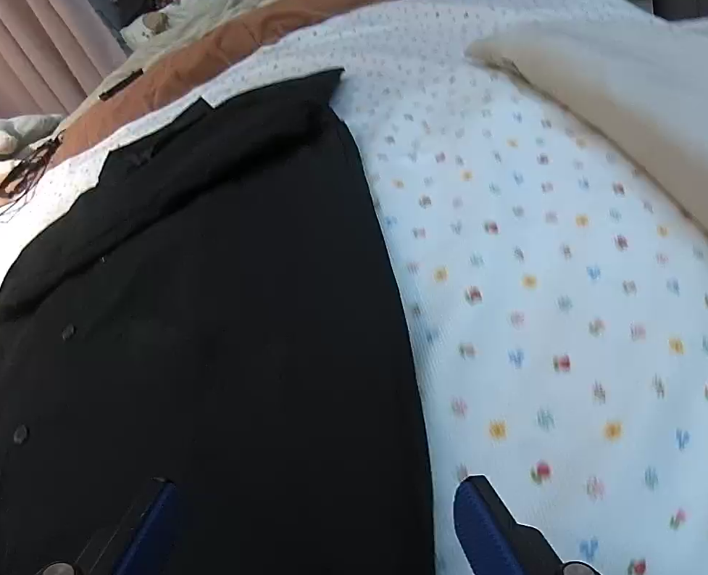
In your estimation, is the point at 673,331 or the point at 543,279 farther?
the point at 543,279

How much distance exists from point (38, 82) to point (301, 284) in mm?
1834

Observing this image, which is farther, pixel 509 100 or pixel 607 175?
pixel 509 100

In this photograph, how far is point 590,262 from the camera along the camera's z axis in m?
0.189

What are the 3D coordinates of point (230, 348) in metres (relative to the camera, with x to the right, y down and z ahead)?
(-0.061, 0.029, 0.213)

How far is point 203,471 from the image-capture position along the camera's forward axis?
6.58 inches

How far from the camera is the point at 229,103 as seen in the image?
1.739 feet

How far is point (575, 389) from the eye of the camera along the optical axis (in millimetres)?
154

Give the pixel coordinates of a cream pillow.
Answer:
[707,173]

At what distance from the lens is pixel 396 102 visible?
38.4 cm

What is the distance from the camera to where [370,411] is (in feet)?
0.545

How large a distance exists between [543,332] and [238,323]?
0.484 feet

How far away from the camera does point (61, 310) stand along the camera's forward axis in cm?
35.3

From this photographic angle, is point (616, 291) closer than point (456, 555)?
No

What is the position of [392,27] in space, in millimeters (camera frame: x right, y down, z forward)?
(65, -394, 587)

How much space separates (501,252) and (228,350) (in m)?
0.143

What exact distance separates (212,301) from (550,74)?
27.4 centimetres

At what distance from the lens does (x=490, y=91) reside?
0.323 m
